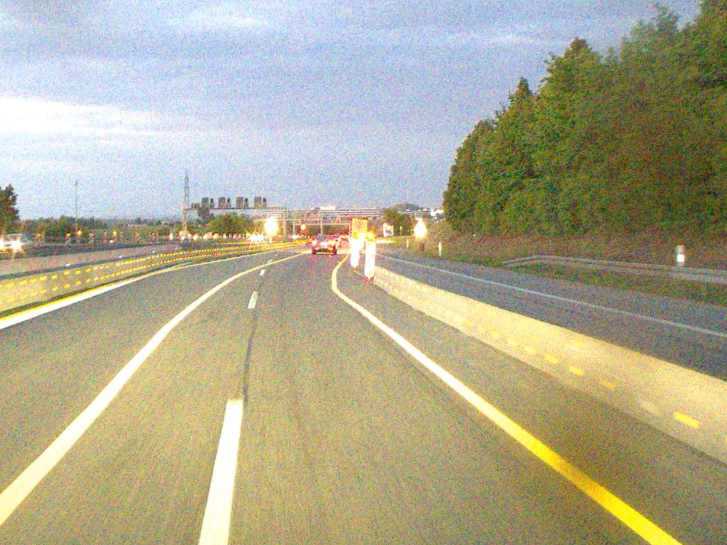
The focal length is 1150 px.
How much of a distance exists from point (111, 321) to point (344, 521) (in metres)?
13.7

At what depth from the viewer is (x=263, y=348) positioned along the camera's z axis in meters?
15.2

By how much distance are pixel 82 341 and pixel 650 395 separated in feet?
28.1

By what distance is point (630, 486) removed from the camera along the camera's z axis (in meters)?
7.29

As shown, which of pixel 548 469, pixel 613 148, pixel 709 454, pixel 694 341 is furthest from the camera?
pixel 613 148

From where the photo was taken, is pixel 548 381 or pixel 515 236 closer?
pixel 548 381

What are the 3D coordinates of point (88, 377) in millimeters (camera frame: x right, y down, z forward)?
(-2847, 1034, 11835)

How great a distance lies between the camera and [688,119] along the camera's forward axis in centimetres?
4480

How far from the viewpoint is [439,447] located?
835 cm

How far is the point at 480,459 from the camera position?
8.11 metres

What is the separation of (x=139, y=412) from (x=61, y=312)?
1161 centimetres

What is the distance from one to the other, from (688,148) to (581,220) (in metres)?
16.8

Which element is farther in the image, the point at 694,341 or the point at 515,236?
the point at 515,236

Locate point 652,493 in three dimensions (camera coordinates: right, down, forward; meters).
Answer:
(1.72, 1.25, 7.09)

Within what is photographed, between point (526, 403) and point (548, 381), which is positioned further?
point (548, 381)

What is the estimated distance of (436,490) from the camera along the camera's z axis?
6.96 meters

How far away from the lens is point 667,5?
202ft

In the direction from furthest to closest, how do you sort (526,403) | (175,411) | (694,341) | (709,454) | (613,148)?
(613,148) → (694,341) → (526,403) → (175,411) → (709,454)

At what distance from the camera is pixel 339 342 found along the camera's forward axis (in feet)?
53.2

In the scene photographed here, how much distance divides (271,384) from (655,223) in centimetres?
4251

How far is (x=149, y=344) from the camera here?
595 inches

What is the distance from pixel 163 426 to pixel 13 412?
136 cm

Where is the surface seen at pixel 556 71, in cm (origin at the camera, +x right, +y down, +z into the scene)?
(1094, -1090, 6612)
